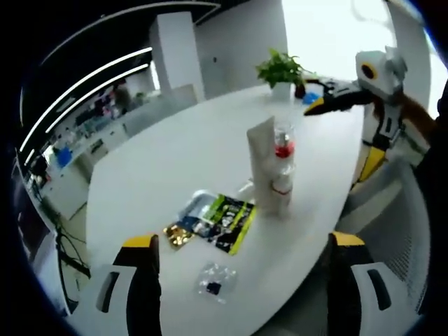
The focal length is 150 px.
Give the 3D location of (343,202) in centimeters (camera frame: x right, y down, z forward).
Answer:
(23.8, 6.7, 27.1)

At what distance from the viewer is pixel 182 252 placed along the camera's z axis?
0.799 feet

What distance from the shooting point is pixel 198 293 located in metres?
0.180

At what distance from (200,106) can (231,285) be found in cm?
111.7

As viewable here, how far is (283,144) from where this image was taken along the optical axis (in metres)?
0.224

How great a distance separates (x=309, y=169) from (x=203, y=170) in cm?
29.9

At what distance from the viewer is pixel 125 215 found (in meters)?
0.323

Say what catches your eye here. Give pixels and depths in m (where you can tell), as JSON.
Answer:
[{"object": "potted plant", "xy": [280, 69], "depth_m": 0.790}, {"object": "small clear packet", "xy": [213, 285]}, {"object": "round white table", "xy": [175, 162], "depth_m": 0.485}, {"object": "small clear-capped bottle", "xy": [281, 188]}, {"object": "tall white tube", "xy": [263, 164], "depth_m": 0.202}]

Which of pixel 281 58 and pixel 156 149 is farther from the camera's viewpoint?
pixel 281 58

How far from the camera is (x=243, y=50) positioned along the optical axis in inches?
78.54

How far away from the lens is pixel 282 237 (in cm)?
24.5

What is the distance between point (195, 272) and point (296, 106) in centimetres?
92.3

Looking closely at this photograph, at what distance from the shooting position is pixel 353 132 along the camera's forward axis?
1.635ft

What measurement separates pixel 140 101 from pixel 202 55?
1.762m

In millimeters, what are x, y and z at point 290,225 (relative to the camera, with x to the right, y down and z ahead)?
(101, 103, 260)

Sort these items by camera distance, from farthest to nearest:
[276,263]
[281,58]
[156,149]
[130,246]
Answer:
[281,58] > [156,149] > [276,263] > [130,246]

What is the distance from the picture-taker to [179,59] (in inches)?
73.91
